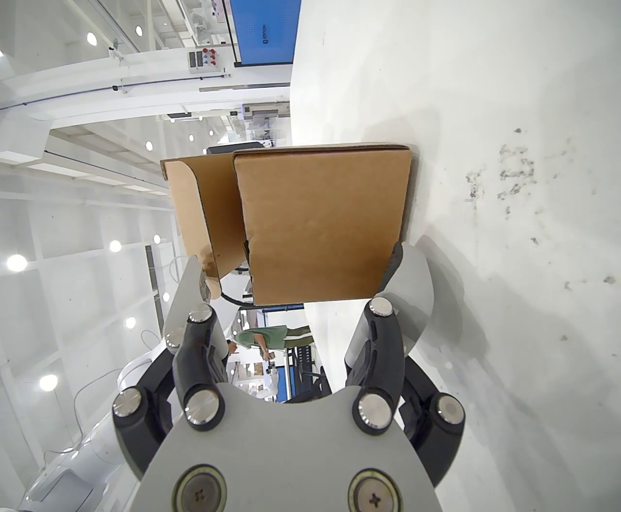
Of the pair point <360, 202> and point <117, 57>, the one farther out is point <117, 57>.
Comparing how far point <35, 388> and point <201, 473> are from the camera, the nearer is point <201, 473>.
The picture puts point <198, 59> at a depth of 2.60 m.
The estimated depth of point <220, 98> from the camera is 2.83 m.
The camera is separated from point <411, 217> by 0.11 m.
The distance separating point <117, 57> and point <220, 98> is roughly 1.20 m.
